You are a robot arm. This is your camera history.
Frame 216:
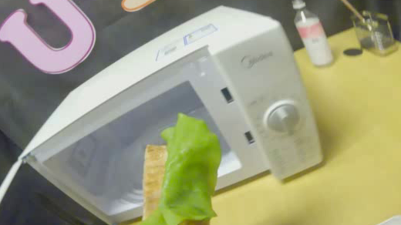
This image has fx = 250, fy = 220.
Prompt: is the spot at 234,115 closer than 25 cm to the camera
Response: No.

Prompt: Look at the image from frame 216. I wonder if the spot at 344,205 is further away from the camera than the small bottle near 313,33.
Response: No.

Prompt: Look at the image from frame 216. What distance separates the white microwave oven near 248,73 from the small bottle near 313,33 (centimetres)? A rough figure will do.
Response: ~35 cm.

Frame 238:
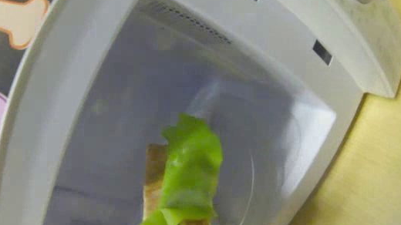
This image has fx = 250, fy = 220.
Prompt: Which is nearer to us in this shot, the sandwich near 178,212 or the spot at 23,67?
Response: The spot at 23,67.

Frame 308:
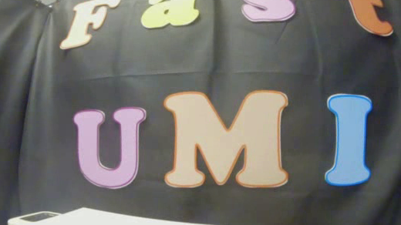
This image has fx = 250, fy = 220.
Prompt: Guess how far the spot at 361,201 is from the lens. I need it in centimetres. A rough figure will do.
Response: ~58 cm.

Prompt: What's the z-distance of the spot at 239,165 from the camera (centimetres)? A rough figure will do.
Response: ~67 cm.

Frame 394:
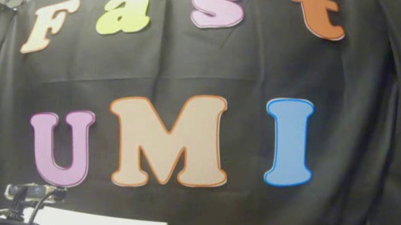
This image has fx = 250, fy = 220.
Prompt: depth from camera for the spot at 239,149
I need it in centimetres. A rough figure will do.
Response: ~72 cm.

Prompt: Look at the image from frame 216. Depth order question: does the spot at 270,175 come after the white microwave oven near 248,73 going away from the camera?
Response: Yes.

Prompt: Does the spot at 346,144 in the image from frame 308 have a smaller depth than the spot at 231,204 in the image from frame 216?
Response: No.

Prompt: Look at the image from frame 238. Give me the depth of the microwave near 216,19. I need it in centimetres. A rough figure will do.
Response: ~12 cm.

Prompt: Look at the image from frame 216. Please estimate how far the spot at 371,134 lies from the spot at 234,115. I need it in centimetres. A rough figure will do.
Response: ~25 cm.

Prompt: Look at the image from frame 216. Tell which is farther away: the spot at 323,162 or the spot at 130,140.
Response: The spot at 130,140.

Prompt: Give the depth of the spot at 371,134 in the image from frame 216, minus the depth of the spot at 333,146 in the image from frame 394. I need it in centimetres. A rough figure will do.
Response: -36 cm.

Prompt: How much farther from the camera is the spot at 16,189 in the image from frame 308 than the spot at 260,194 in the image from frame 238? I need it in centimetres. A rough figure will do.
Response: 56 cm.

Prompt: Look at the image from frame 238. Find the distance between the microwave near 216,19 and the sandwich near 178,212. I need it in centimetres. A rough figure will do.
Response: ~11 cm.

